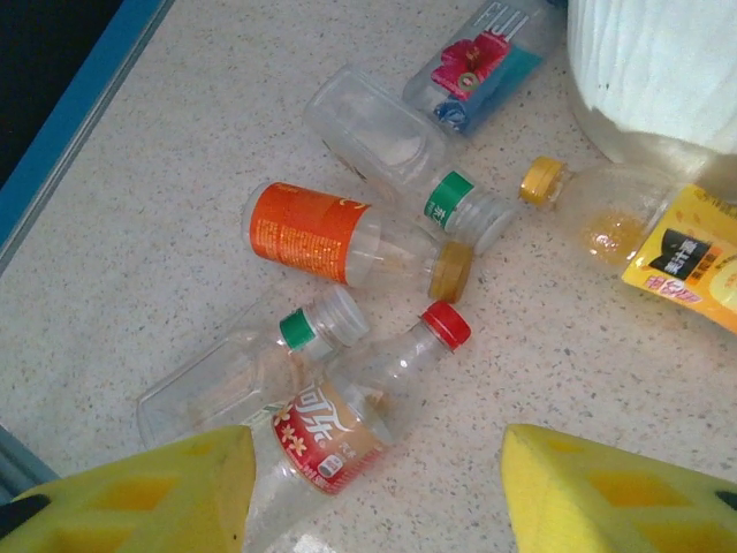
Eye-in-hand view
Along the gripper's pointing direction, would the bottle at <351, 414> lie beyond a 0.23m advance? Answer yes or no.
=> No
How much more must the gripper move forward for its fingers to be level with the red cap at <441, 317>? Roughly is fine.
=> 0.16m
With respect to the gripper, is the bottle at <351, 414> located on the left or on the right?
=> Left
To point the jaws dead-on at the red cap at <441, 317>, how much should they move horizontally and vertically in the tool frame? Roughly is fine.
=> 0.04m right, then 0.07m down
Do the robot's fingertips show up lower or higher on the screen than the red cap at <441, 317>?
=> Lower
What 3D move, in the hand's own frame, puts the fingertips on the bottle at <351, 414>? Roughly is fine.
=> 0.01m left, then 0.11m down, then 0.12m forward
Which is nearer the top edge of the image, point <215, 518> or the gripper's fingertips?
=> The gripper's fingertips
